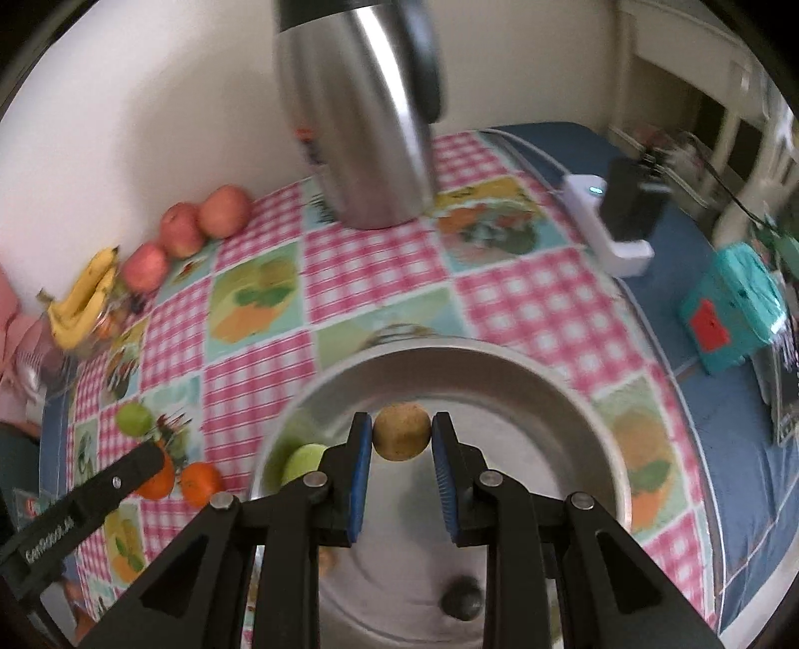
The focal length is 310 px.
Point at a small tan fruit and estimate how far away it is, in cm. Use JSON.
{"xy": [400, 433], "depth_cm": 12.0}
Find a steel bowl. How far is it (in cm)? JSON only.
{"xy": [534, 429], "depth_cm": 17.3}
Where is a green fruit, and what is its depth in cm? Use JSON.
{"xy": [143, 420], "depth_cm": 22.2}
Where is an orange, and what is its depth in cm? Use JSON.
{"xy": [200, 481], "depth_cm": 17.7}
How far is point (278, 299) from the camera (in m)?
0.27
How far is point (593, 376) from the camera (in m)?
0.18
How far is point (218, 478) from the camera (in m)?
0.19
